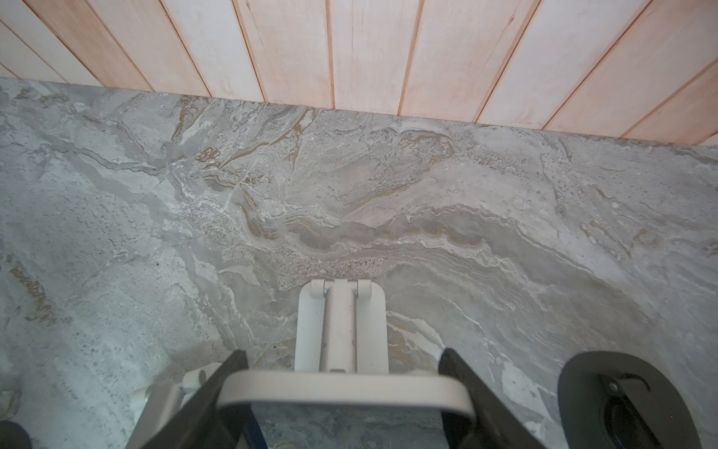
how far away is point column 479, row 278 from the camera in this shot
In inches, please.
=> Somewhere near 7.9 inches.
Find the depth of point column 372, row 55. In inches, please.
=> Close to 8.5 inches.
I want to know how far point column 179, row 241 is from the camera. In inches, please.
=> It's 8.9 inches away.
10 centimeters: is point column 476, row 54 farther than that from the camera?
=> yes
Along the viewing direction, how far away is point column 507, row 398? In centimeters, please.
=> 17.2 centimeters or so.
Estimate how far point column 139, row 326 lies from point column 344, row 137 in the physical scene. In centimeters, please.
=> Around 23.5 centimeters, point to point.
